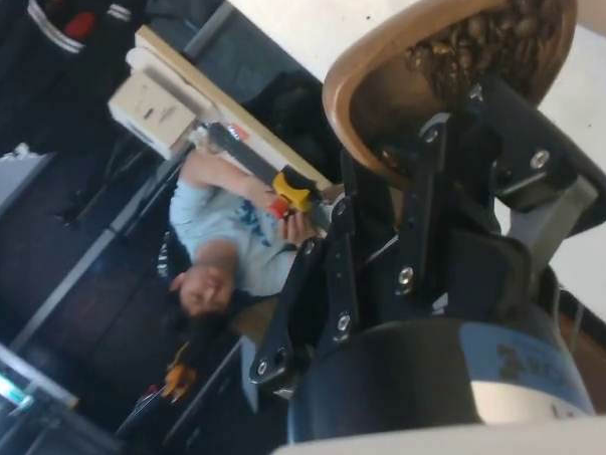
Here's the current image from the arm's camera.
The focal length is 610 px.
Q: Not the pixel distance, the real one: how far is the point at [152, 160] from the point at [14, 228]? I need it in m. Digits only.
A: 1.06
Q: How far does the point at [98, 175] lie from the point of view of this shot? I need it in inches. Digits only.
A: 158
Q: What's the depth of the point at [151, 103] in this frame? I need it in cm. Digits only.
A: 120
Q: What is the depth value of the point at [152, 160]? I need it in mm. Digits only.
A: 4079
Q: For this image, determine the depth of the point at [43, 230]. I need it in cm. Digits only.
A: 420
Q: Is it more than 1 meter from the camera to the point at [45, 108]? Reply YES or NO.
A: YES
